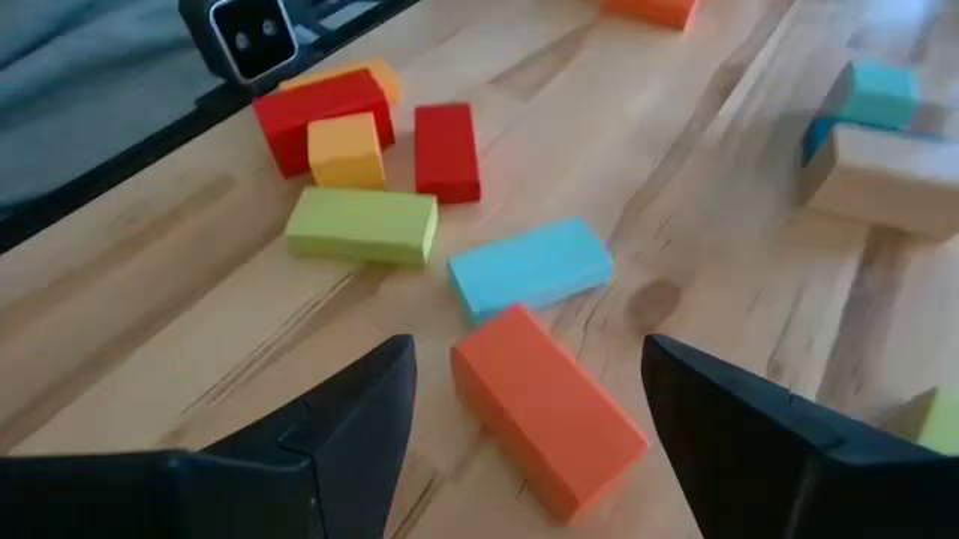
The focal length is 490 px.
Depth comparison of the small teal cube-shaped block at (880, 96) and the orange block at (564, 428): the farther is the small teal cube-shaped block.
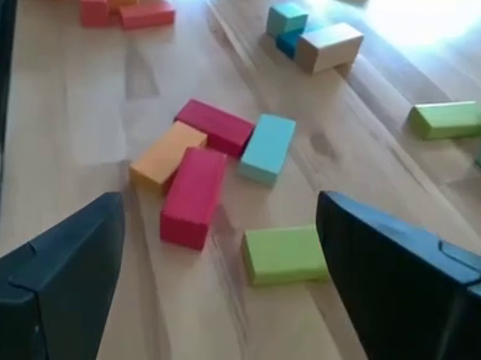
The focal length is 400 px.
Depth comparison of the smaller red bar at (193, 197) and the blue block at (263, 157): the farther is the blue block.
